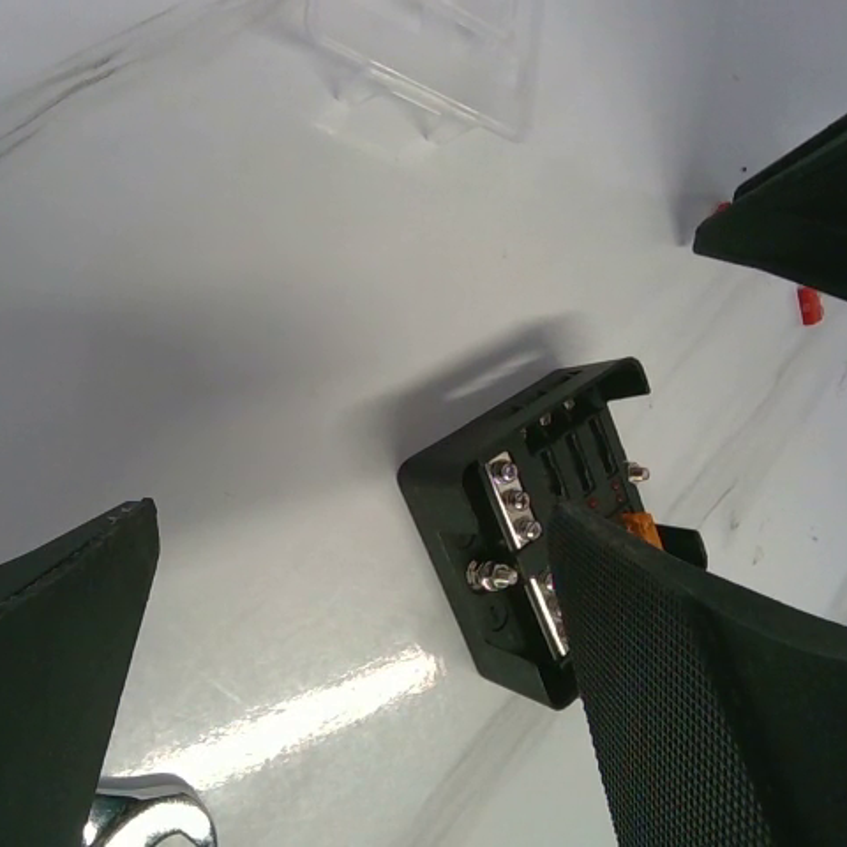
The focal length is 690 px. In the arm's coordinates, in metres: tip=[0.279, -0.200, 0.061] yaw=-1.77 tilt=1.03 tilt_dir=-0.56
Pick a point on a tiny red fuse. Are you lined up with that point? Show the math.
Tiny red fuse: at (812, 307)
Where the gripper would land if lowered straight down: (237, 499)
Gap right in the image: about 0.292 m
Gap up in the image: about 0.084 m
Image right, in the arm's axes = (cos(yaw), sin(yaw)) = (cos(-1.77), sin(-1.77)) = (-0.198, -0.980)
Image up, in the arm's axes = (-sin(yaw), cos(yaw)) = (0.980, -0.198)
Move = gap right * image right + gap up * image up = 0.292 * (-0.198, -0.980) + 0.084 * (0.980, -0.198) = (0.025, -0.303) m
New position = tip + move = (0.279, -0.200) + (0.025, -0.303) = (0.304, -0.503) m
Distance to move = sqrt(0.025^2 + (-0.303)^2) = 0.304 m
Lined up (within 0.02 m)? 0.304 >= 0.02, so no
